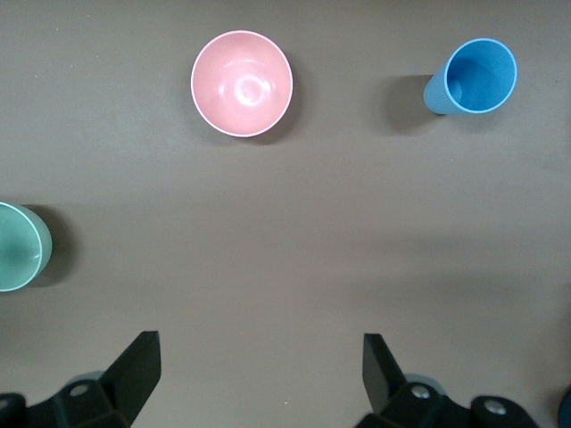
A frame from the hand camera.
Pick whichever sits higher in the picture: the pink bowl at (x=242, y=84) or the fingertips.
the pink bowl at (x=242, y=84)
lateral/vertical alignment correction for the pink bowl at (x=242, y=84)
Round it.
left: 5 cm and up: 21 cm
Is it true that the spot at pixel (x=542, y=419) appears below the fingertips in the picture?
yes
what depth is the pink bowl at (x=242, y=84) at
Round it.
49 cm
